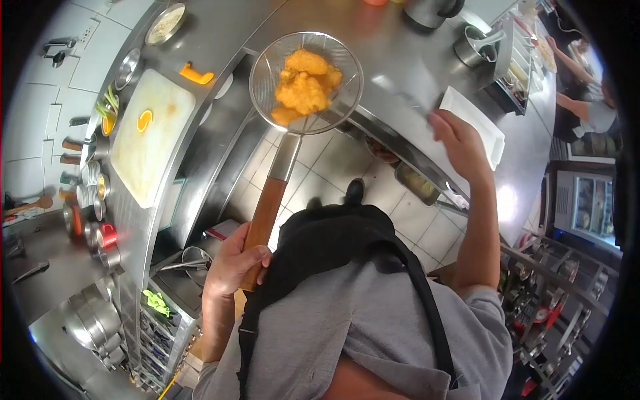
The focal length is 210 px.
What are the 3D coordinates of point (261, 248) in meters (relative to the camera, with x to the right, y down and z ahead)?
(-0.084, 0.077, 0.304)

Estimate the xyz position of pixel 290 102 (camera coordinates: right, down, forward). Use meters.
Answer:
(-0.051, -0.191, 0.374)

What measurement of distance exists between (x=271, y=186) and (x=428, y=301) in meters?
0.293

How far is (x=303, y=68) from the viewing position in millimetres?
341

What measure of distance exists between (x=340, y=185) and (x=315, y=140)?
322 millimetres

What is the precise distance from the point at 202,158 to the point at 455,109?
1.019 meters

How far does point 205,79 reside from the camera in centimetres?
42.5

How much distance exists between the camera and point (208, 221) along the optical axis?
3.677ft

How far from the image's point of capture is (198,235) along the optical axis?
995 millimetres

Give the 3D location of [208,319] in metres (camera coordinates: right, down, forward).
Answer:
(-0.185, 0.208, 0.273)

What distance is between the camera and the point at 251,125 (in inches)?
45.20

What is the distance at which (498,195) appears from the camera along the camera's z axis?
48.3 cm

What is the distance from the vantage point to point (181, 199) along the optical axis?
2.891 ft

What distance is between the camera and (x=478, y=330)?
136 millimetres

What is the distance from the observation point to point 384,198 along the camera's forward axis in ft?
4.209
